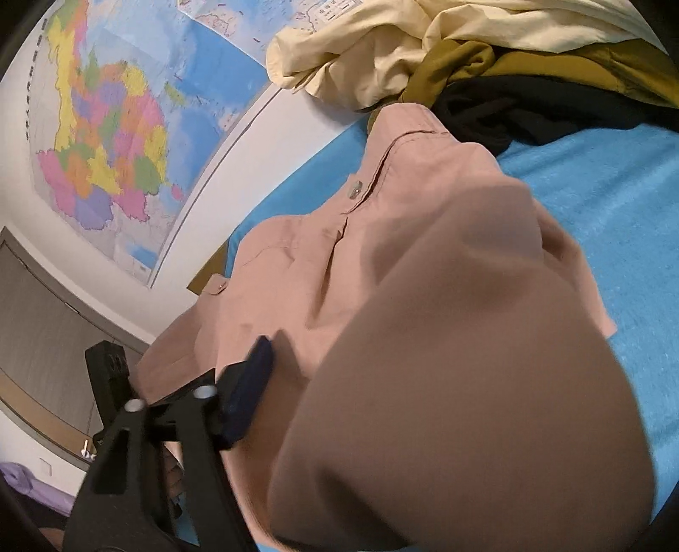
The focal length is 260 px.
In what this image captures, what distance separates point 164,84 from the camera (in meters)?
0.218

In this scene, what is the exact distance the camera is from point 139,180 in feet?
1.156

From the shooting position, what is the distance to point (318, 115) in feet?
0.869

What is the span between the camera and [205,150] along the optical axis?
0.310m

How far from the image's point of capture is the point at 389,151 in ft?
0.411

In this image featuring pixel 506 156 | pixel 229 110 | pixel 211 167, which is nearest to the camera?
pixel 506 156

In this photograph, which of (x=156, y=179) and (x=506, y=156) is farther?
(x=156, y=179)

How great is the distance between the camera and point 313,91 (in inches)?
6.32

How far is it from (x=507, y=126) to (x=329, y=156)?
8.38 inches

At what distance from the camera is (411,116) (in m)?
0.119

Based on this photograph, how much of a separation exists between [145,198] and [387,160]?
0.489 m

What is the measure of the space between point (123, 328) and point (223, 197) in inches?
51.05

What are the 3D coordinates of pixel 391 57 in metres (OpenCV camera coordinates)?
(0.032, -0.140, 0.125)

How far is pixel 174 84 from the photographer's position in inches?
8.69

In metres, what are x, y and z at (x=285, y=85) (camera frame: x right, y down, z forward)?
(-0.049, -0.164, 0.180)

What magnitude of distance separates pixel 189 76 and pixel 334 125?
0.206 m

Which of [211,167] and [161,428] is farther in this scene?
[211,167]
